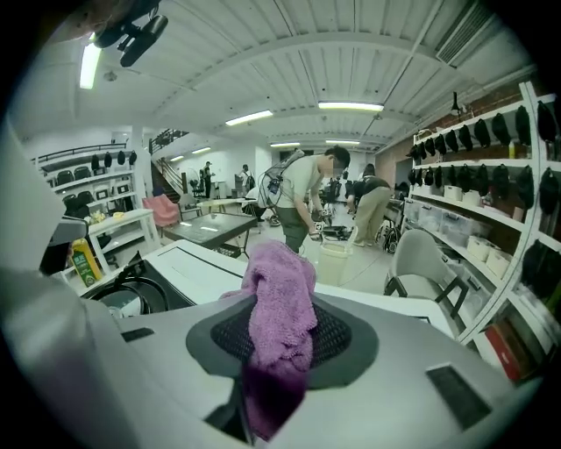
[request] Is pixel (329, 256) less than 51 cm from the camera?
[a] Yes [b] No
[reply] [b]
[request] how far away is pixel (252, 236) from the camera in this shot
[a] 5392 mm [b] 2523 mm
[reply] [b]
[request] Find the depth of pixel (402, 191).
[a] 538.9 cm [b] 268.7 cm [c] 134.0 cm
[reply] [b]
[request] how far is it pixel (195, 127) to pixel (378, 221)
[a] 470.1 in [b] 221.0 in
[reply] [b]
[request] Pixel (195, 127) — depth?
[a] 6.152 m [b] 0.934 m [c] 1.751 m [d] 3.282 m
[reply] [d]
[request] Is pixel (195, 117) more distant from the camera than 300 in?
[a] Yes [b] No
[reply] [b]
